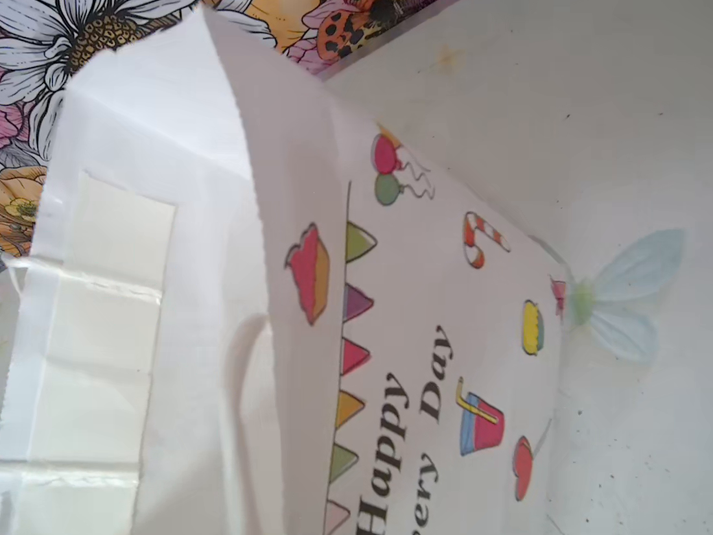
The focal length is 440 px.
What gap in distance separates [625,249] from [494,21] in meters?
0.223

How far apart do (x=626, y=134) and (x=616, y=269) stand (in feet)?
0.316

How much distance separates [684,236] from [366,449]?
297mm

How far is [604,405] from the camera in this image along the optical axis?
1.018 feet

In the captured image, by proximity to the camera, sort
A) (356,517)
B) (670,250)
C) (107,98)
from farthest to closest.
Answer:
1. (670,250)
2. (107,98)
3. (356,517)

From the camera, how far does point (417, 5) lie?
492 mm

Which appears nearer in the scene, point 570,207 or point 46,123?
point 570,207

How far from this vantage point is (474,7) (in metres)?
0.448

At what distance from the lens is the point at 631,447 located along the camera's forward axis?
298mm

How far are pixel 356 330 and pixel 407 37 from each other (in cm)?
40.6

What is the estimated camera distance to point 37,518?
146 mm

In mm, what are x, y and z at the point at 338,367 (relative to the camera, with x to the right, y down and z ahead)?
(-6, 27, 122)

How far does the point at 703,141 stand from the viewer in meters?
0.345

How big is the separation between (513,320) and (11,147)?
0.581 meters

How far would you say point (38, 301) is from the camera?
0.502ft

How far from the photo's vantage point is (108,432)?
6.51 inches

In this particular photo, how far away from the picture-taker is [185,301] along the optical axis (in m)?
0.190

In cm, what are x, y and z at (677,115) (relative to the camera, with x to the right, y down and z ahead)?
(21.6, -9.5, 35.7)

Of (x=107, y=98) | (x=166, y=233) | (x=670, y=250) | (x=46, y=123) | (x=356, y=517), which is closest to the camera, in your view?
(x=356, y=517)

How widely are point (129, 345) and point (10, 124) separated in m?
0.455

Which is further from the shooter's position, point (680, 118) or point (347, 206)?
point (680, 118)

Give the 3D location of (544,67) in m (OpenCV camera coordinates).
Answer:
(0.147, -0.149, 0.405)

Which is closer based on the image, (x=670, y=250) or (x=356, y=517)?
(x=356, y=517)
